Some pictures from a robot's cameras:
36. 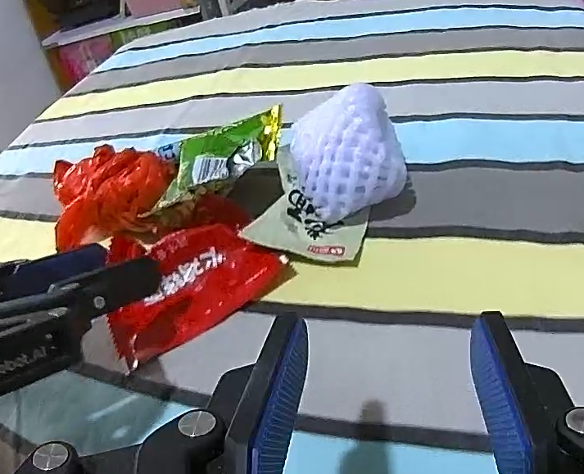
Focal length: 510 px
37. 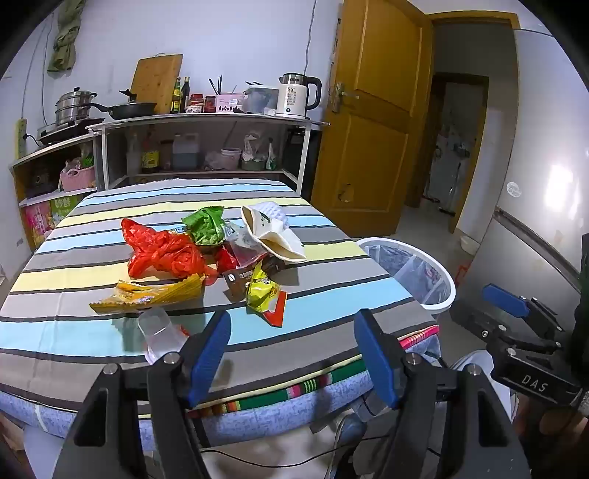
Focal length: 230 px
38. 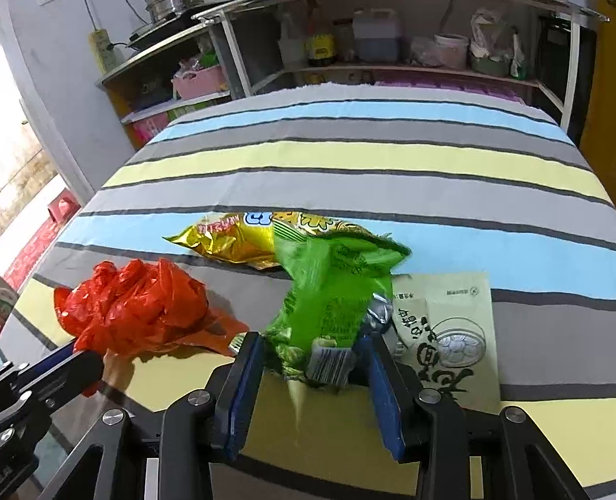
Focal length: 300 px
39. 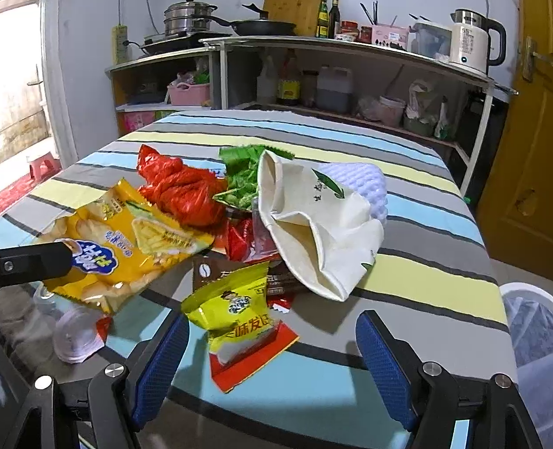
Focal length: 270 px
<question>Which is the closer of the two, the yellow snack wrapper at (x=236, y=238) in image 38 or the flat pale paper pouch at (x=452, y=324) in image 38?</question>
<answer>The flat pale paper pouch</answer>
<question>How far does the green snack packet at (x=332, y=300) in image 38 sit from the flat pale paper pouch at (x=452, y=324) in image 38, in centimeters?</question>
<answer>6.3 cm</answer>
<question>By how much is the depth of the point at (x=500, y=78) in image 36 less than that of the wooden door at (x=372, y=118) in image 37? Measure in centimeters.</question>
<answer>79.5 cm</answer>
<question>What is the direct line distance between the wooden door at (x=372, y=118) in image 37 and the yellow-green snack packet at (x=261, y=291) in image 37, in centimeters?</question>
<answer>133.8 cm</answer>
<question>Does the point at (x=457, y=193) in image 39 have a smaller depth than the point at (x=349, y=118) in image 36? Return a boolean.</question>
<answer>False</answer>
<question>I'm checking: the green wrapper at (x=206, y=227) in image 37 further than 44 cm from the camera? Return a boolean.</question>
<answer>False</answer>
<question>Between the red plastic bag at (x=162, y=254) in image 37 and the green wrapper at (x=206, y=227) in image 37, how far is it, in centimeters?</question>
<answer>7.3 cm</answer>
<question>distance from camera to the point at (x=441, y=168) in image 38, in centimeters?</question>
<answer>20.7 cm</answer>
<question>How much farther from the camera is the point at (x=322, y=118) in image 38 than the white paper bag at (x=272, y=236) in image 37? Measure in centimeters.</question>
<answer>6.4 cm</answer>
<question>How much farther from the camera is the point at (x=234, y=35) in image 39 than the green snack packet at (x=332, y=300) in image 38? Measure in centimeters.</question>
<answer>102.6 cm</answer>
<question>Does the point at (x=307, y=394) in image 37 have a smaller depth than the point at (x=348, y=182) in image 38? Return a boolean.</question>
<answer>True</answer>
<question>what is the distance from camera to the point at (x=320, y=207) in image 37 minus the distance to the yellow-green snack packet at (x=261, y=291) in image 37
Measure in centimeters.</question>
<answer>114.5 cm</answer>
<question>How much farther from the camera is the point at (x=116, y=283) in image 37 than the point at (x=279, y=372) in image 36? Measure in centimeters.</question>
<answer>10.8 cm</answer>
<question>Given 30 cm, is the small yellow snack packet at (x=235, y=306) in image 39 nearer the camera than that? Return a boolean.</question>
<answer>True</answer>
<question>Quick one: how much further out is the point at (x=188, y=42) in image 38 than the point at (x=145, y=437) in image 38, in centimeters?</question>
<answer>79.2 cm</answer>
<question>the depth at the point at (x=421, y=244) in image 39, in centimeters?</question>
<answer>21.5 cm</answer>
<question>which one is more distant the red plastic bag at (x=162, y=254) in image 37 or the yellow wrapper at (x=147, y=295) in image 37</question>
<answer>The red plastic bag</answer>
